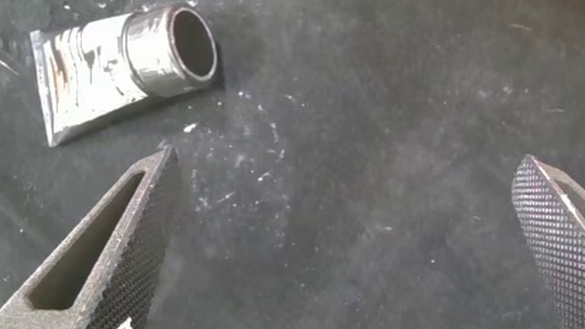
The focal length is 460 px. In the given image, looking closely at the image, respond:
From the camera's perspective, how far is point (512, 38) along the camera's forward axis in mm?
242

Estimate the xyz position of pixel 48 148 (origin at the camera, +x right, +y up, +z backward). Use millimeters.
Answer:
(-164, 10, -316)

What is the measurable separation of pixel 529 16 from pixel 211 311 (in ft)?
0.817

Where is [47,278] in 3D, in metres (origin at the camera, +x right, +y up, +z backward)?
(-0.046, -0.022, -0.087)

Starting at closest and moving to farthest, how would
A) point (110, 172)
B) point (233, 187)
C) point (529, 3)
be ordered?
point (529, 3) < point (233, 187) < point (110, 172)

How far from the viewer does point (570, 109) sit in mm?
234

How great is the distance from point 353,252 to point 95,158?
0.588ft

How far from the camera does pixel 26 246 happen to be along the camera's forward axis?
1.032ft

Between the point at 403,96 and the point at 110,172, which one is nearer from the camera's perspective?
the point at 403,96

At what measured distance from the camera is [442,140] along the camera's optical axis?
0.251 m

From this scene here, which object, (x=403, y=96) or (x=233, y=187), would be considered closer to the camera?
(x=403, y=96)

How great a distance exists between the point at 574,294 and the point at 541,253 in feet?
0.054

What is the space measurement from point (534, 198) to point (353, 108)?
16.1 centimetres

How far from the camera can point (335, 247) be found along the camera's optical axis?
26.7 cm

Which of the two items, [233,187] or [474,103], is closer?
[474,103]

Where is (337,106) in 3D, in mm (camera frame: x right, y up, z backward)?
(26, 33, -267)

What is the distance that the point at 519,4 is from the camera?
24.2 cm

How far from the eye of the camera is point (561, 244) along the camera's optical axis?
0.316ft

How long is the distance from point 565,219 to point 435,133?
0.161 metres

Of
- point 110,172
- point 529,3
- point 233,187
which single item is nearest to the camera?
point 529,3

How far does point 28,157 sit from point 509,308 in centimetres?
31.9

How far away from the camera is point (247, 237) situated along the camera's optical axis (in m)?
0.281

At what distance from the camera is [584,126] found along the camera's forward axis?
233 mm
